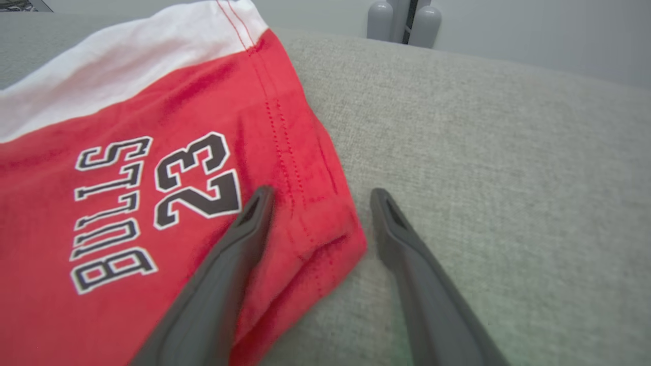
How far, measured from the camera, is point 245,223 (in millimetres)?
84

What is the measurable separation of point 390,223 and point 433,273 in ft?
0.069

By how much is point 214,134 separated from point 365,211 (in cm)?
7.8

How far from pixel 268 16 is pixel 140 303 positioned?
0.508 m

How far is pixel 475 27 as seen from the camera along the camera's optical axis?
36.1 cm

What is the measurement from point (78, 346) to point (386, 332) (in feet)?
0.334

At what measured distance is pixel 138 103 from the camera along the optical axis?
12.6 centimetres

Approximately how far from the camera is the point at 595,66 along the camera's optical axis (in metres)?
0.340

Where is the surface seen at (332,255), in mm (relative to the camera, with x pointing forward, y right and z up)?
(92, 3, -28)

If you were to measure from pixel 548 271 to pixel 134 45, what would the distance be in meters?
0.219

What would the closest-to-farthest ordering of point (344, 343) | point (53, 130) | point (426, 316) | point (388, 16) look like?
point (426, 316)
point (344, 343)
point (53, 130)
point (388, 16)

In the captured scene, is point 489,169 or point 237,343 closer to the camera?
point 237,343

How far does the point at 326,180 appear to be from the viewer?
0.341 ft

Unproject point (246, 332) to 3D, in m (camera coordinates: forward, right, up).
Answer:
(0.078, -0.024, -0.048)

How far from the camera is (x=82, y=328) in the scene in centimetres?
7.8

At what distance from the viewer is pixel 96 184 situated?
105mm

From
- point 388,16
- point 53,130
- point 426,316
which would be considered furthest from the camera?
point 388,16

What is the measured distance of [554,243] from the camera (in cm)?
10.2

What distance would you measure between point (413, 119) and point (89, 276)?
6.32 inches

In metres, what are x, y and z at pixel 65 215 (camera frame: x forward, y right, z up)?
(0.098, -0.105, -0.015)

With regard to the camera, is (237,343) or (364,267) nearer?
(237,343)

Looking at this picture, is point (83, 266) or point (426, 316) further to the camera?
point (83, 266)

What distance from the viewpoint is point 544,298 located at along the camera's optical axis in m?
0.091
